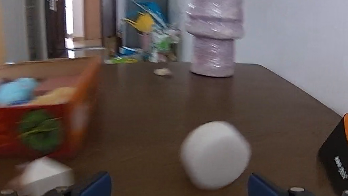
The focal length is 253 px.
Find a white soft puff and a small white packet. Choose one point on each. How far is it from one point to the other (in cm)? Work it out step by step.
White soft puff: pixel (216, 154), depth ~ 22.0 cm
Small white packet: pixel (44, 176), depth ~ 21.2 cm
Offset in the image plane ~ 16.3 cm
Depth offset = 22.0 - 21.2 = 0.8 cm
Straight-line distance = sqrt(offset in the image plane**2 + depth offset**2) = sqrt(16.3**2 + 0.8**2) = 16.3 cm
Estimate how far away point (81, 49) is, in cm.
429.5
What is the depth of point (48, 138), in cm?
25.6
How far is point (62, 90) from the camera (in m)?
0.327
